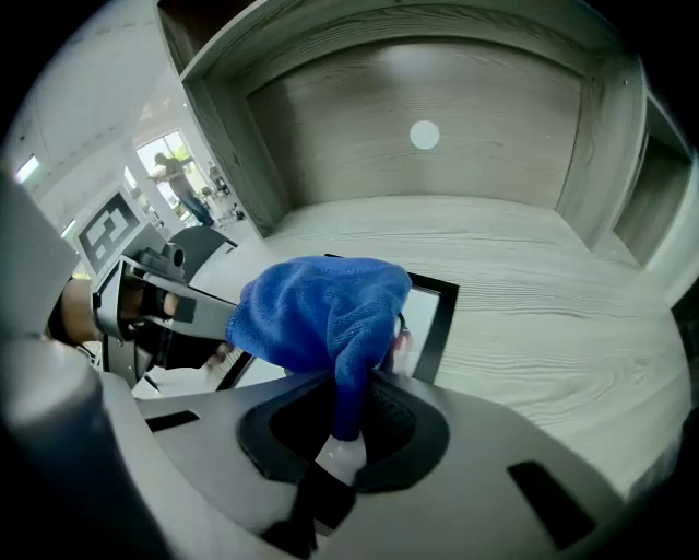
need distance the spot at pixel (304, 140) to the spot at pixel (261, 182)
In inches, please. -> 4.7 inches
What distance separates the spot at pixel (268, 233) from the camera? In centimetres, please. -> 31.8 centimetres
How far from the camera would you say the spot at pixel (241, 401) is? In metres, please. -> 0.053 metres
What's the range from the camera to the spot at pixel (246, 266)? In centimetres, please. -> 26.3 centimetres
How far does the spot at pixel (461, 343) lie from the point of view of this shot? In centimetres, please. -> 11.6 centimetres
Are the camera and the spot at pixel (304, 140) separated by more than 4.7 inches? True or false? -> True
